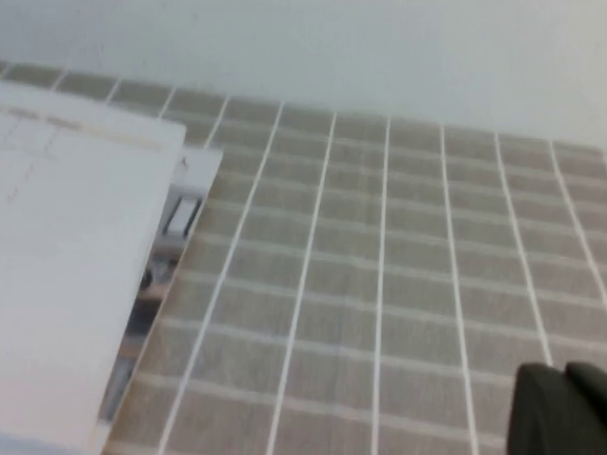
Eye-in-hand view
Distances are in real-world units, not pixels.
the spot at (356, 107) / the spot at (521, 241) distance: 218 mm
the spot at (366, 292) depth value: 474 mm
the spot at (349, 371) distance from lens: 415 mm
the spot at (314, 441) depth from viewpoint: 374 mm
the spot at (241, 31) z distance from camera: 623 mm
